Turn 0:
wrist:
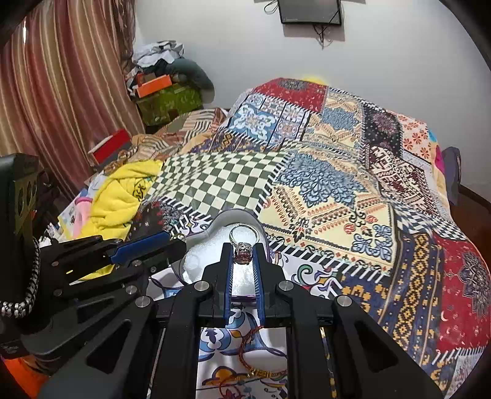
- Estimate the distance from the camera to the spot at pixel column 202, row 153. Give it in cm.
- Approximately 35.3 cm.
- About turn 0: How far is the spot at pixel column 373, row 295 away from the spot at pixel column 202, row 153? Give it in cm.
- Roughly 35.3 cm.
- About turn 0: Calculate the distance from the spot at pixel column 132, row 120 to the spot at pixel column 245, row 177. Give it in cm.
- Best guess: 171.5 cm.
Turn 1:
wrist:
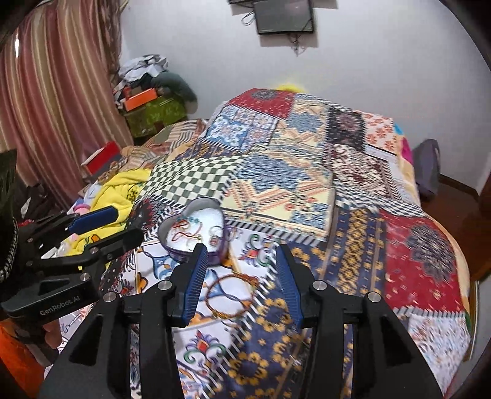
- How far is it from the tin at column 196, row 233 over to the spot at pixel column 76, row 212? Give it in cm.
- They're about 65.5 cm apart.
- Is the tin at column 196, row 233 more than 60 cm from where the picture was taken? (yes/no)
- No
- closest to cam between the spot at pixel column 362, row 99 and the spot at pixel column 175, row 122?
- The spot at pixel column 362, row 99 is closest.
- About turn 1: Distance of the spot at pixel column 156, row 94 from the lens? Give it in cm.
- The camera is 126.2 cm from the spot at pixel column 156, row 94.
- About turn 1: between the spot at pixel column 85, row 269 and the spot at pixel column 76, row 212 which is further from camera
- It's the spot at pixel column 76, row 212.
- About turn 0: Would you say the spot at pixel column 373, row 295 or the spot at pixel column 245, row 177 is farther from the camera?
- The spot at pixel column 245, row 177 lies farther out.
